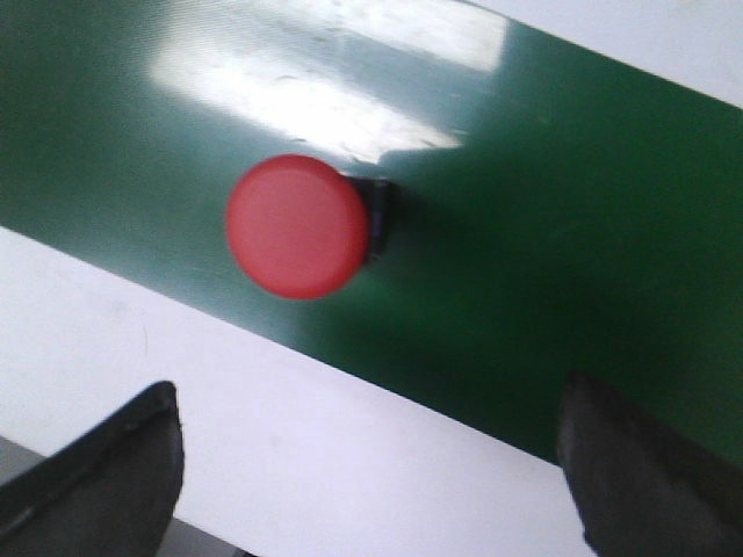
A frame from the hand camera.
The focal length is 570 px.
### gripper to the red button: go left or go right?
Left.

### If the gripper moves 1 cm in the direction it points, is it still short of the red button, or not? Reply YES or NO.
YES.

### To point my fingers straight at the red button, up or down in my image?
Up.

